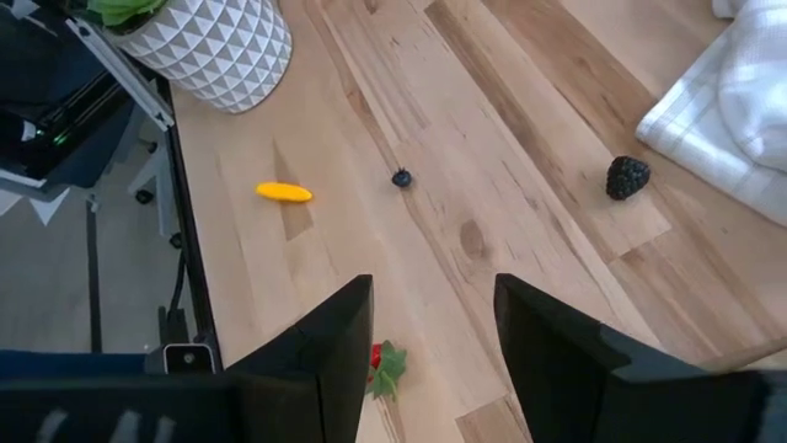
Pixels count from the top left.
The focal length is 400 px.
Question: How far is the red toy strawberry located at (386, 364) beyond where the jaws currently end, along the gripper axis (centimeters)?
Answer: 12.0 centimeters

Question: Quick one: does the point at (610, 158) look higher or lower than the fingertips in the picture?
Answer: higher

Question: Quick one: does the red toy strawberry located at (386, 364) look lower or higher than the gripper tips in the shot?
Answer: lower

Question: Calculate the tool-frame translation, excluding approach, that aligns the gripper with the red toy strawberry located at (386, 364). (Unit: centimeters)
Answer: left by 2.0 centimeters and down by 12.7 centimeters

